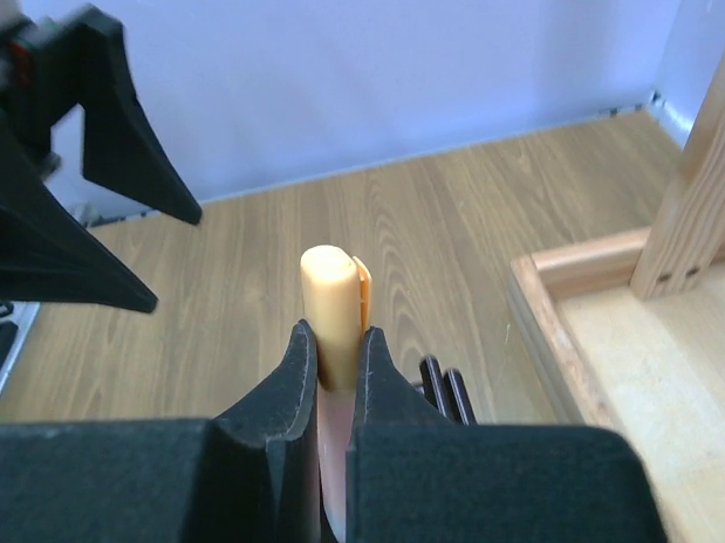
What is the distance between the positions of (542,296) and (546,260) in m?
0.034

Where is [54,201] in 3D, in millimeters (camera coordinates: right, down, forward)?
(-138, -31, 205)

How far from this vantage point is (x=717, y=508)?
26.3 cm

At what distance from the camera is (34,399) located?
42.0 cm

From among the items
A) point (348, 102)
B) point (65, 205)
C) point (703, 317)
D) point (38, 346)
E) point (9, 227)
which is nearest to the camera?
point (9, 227)

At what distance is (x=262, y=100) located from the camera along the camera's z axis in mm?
527

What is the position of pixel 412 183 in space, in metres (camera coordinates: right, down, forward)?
(0.056, -0.099, 0.516)

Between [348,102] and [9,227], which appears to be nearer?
[9,227]

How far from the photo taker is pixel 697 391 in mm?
310

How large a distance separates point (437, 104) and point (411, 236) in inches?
7.55

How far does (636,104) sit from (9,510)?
27.32 inches

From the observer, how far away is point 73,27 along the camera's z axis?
222mm

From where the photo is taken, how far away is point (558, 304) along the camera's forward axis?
0.371m

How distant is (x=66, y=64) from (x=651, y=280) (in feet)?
1.313

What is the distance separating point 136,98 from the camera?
26.5cm

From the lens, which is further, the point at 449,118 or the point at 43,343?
the point at 449,118

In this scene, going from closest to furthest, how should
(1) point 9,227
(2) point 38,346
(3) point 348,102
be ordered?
(1) point 9,227 → (2) point 38,346 → (3) point 348,102

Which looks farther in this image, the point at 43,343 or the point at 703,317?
the point at 43,343

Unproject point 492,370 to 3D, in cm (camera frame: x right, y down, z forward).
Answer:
(10.0, 7.7, 35.4)

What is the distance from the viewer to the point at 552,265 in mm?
342

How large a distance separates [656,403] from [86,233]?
1.188 feet

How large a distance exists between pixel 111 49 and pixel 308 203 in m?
0.303

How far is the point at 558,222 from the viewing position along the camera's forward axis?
0.438 m
